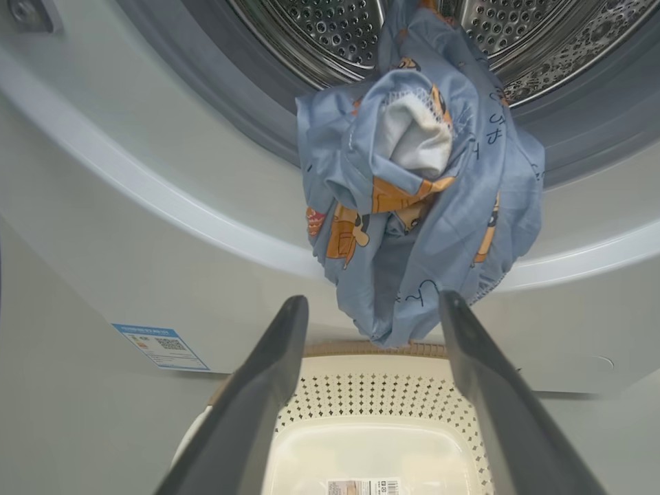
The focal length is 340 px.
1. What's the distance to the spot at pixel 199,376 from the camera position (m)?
about 0.430 m
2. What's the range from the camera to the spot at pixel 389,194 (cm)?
about 13.7 cm
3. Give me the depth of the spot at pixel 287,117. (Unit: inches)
about 8.1 in
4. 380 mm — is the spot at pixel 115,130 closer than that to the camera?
yes
